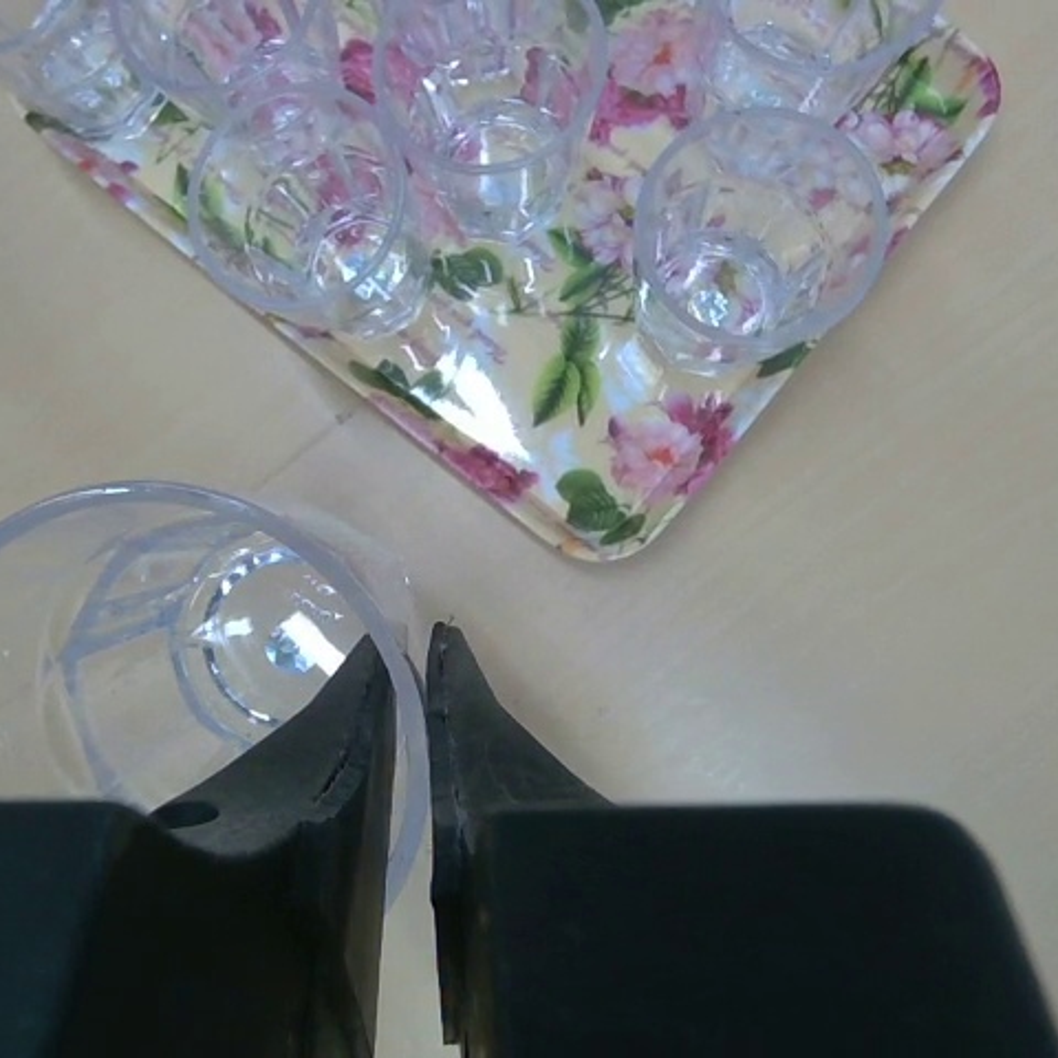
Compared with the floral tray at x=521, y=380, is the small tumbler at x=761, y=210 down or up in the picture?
Up
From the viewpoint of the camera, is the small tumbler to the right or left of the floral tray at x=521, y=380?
Right
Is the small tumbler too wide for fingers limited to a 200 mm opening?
Nope
